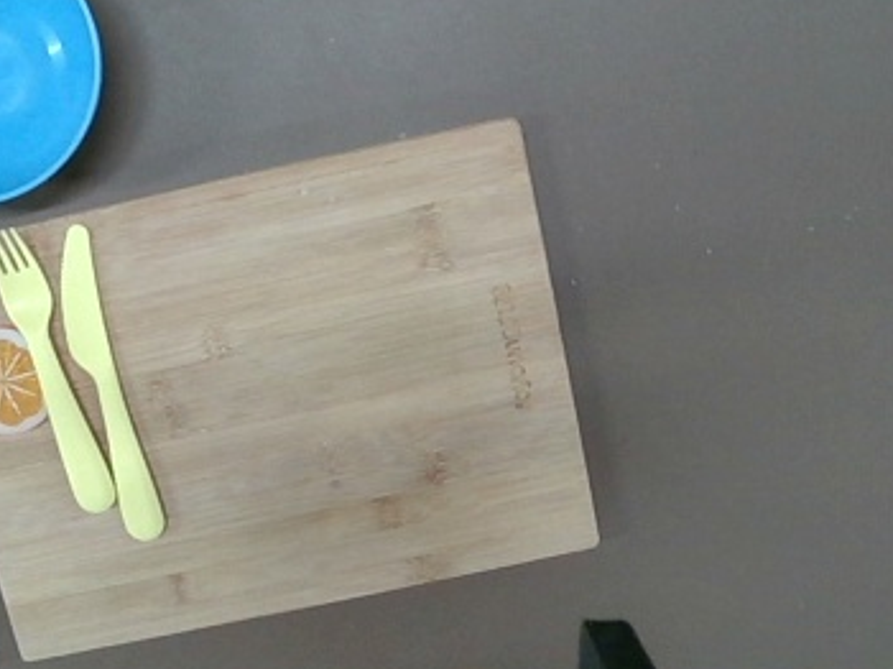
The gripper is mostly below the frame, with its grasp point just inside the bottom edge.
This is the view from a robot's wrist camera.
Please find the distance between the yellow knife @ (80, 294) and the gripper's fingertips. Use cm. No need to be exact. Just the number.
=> 38
